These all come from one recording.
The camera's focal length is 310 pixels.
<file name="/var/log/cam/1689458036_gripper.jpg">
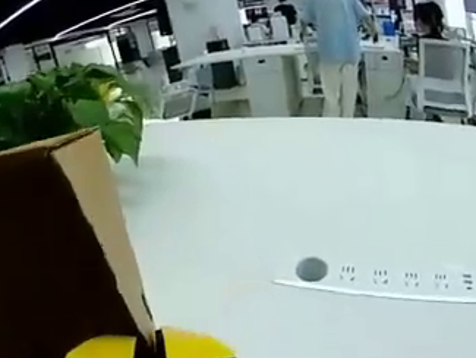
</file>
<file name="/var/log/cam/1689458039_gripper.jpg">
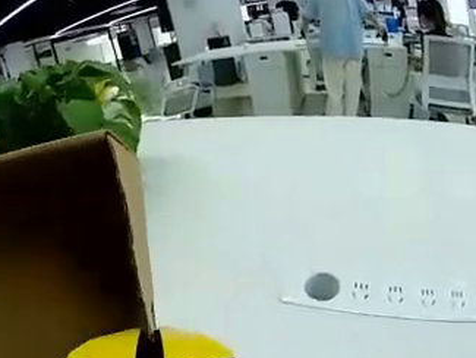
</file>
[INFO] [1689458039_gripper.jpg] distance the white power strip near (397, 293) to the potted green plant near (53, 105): 513 mm
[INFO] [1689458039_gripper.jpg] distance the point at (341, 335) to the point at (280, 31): 5088 mm
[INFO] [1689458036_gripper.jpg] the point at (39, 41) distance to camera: 4465 mm
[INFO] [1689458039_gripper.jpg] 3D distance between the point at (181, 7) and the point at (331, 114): 3686 mm
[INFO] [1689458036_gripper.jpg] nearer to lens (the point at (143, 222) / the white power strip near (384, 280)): the white power strip near (384, 280)
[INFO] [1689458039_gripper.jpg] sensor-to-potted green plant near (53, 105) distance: 383 mm
